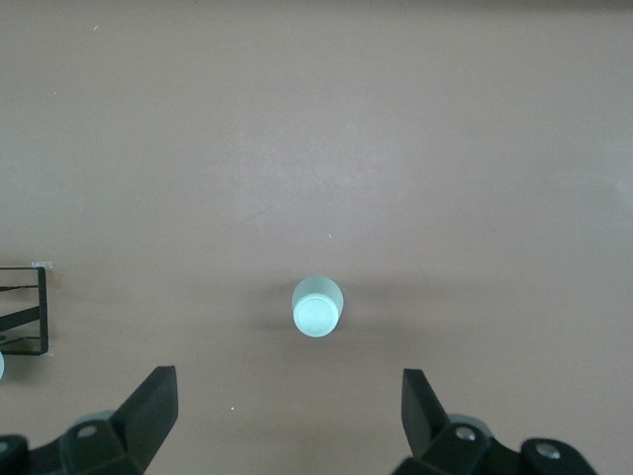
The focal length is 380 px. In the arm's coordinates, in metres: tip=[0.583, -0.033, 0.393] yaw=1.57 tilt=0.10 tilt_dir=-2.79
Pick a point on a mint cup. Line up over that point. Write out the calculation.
Mint cup: at (317, 297)
Going straight down, the gripper lands at: (318, 272)
Offset right in the image ≈ 0.002 m
Offset up in the image ≈ -0.020 m
Image right, in the arm's axes = (cos(yaw), sin(yaw)) = (cos(1.57), sin(1.57)) = (0.001, 1.000)
Image up, in the arm's axes = (-sin(yaw), cos(yaw)) = (-1.000, 0.001)
Move = offset right × image right + offset up × image up = 0.002 × (0.001, 1.000) + (-0.020) × (-1.000, 0.001) = (0.020, 0.002) m
Goal = tip + move = (0.583, -0.033) + (0.020, 0.002) = (0.603, -0.031) m
Distance to move = √(0.020² + 0.002²) = 0.02010 m
Lined up to begin with (within 0.02 m)? 0.02010 ≥ 0.02, so no
